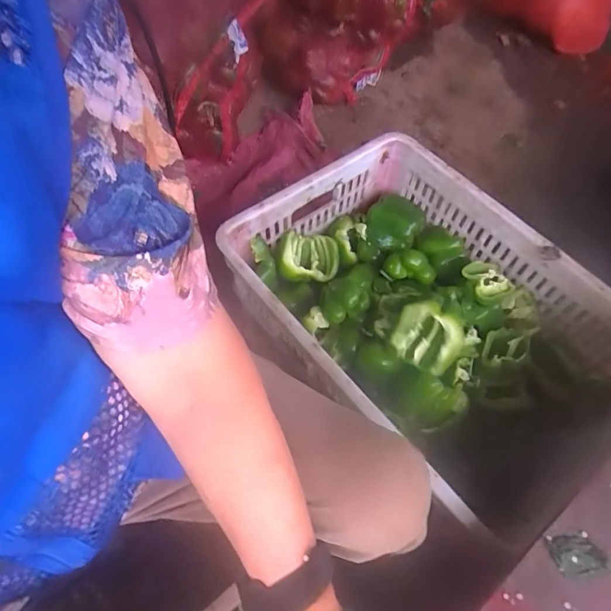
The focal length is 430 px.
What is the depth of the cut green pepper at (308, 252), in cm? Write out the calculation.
Edges: (276, 256), (340, 256)
Physical size ≈ 10.1 cm
Size in pixels = 340 - 276 = 64 px
Depth = focal length · physical size / size in pixels = 430 · 10.1 / 64 = 67.9 cm
